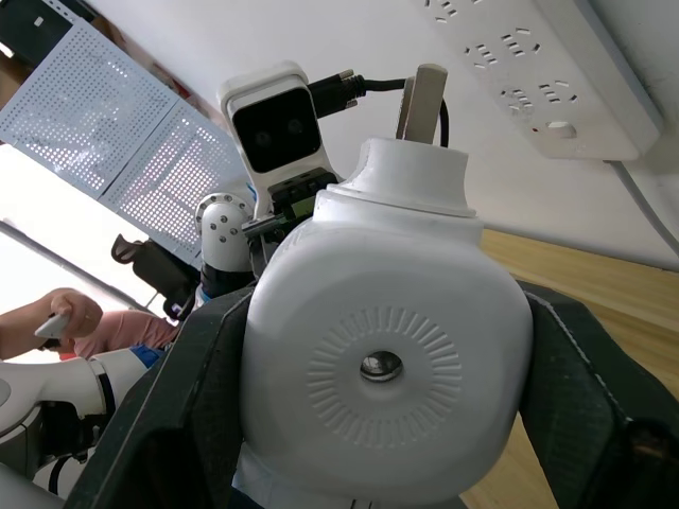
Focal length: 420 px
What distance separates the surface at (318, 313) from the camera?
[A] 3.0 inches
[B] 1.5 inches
A
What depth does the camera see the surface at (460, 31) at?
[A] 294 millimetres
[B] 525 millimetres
A
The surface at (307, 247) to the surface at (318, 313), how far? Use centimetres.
1.2 centimetres
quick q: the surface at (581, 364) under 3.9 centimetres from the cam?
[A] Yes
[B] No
B
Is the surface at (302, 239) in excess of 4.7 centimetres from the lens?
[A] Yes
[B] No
A
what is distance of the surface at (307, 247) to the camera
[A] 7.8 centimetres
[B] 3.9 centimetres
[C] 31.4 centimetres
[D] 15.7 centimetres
A
